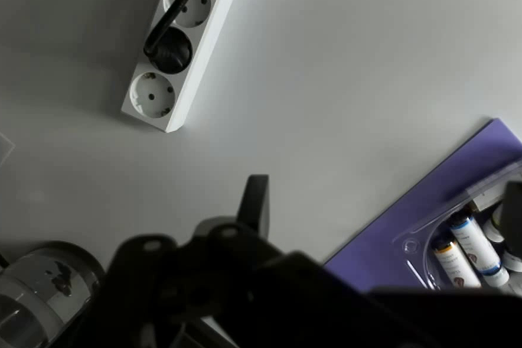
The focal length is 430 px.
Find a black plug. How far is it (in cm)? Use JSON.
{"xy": [171, 50], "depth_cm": 36.2}
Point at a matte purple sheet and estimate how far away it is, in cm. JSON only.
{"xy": [375, 260], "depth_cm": 43.4}
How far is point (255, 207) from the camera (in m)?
0.131
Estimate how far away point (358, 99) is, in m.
0.403
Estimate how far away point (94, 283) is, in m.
0.446
